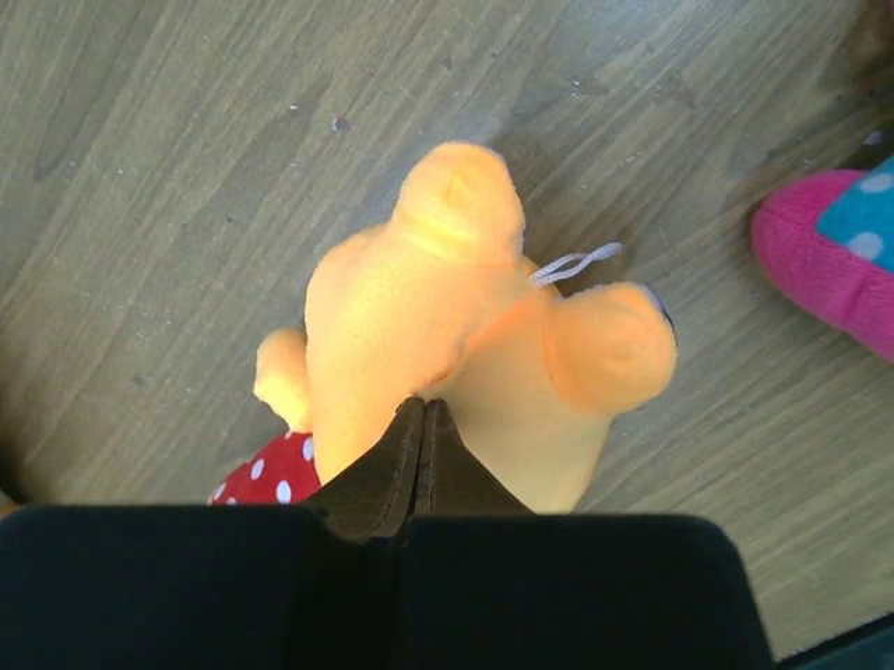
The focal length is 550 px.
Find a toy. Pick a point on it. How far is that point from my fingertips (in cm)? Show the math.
Where the fingertips would meet: at (427, 410), depth ~ 14.9 cm
Toy: at (426, 306), depth ~ 15.1 cm
Forward = object depth - fingertip depth = 15.1 - 14.9 = 0.2 cm
Right of the fingertips ~ 0.0 cm
Down from the fingertips ~ -2.8 cm
Straight-line distance = sqrt(forward**2 + right**2 + down**2) = sqrt(0.2**2 + 0.0**2 + (-2.8)**2) = 2.8 cm
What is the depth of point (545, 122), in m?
0.192
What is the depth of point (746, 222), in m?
0.189
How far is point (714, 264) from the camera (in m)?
0.196
